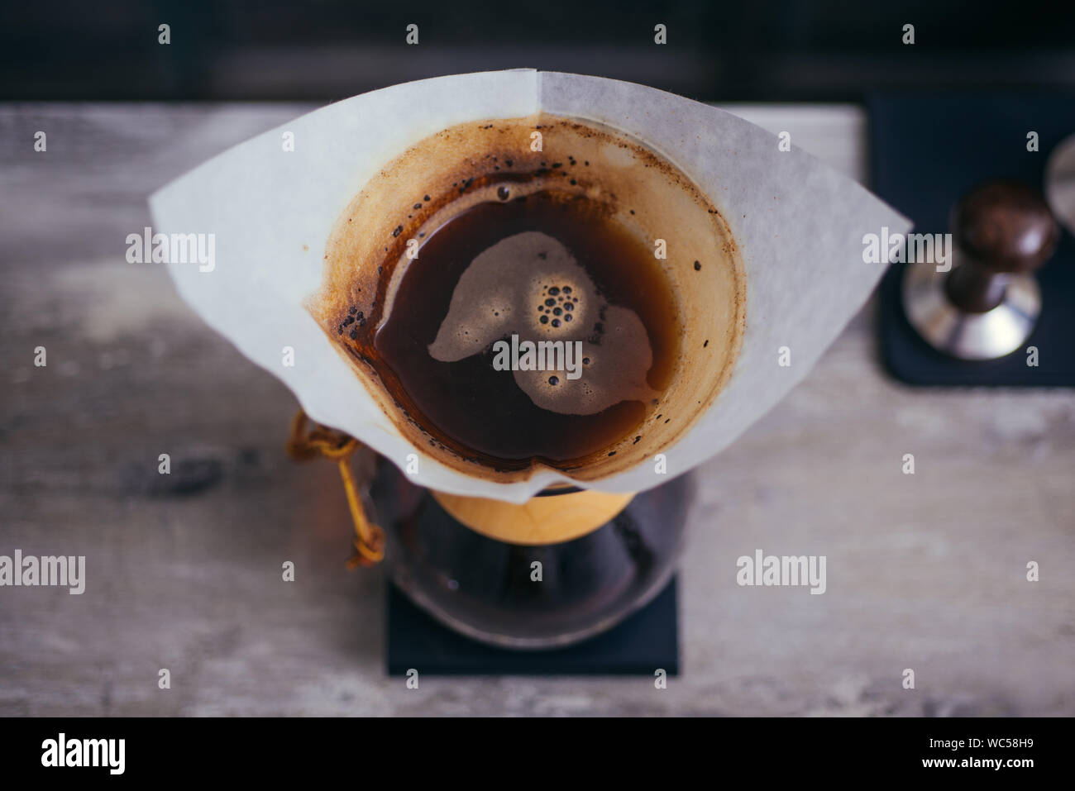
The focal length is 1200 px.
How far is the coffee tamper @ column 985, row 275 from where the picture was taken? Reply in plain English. The coffee tamper @ column 985, row 275 is at a depth of 50.7 centimetres.
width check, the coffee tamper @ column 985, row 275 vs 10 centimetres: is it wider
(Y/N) N.
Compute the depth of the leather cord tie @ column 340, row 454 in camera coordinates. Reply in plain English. Looking through the camera, the leather cord tie @ column 340, row 454 is about 39.9 centimetres away.
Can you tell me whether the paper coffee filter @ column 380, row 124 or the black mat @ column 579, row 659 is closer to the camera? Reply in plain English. Looking at the paper coffee filter @ column 380, row 124 and the black mat @ column 579, row 659, the camera sits closer to the paper coffee filter.
